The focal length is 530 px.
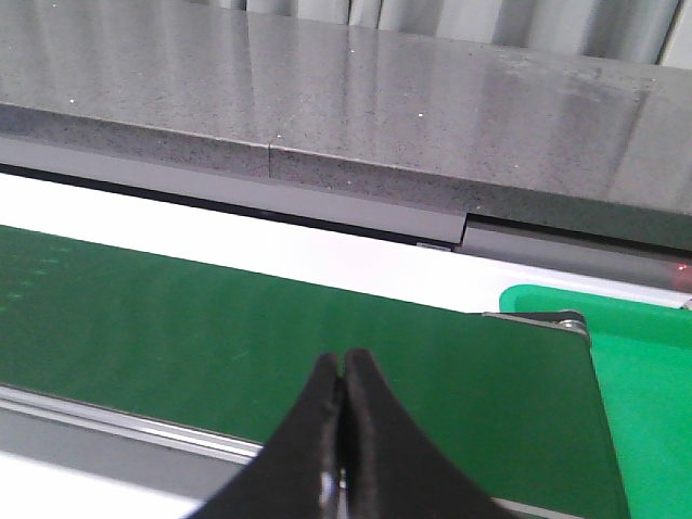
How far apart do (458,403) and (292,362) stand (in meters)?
0.110

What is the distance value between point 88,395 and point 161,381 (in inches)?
1.61

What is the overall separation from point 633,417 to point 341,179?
1.123 feet

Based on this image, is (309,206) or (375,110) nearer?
(309,206)

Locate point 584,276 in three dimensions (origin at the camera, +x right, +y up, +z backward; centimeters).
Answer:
(25.7, -1.8, -58.3)

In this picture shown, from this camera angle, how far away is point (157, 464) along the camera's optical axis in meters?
0.336

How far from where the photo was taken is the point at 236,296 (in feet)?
1.327

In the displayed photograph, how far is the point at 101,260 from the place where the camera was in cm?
42.6

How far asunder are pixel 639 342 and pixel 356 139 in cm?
34.9

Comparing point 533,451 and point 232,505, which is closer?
point 232,505

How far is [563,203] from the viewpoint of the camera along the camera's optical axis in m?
0.537

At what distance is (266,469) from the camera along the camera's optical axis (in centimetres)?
7.3

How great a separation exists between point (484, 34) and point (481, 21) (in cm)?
2.5

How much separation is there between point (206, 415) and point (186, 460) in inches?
1.34

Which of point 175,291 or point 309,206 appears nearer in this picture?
point 175,291

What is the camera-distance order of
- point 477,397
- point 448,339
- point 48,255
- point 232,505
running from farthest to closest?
point 48,255 > point 448,339 > point 477,397 > point 232,505

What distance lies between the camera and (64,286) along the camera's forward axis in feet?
1.304

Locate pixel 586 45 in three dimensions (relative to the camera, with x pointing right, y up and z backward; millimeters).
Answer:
(461, 411, -1028)

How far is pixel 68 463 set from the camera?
14.01 inches

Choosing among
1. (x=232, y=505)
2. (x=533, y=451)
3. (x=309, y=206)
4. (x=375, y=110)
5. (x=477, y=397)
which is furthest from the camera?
(x=375, y=110)

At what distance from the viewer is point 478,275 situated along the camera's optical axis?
567 millimetres

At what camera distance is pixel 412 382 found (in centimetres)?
35.0

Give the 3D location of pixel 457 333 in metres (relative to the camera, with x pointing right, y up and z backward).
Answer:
(0.081, -0.054, -0.391)
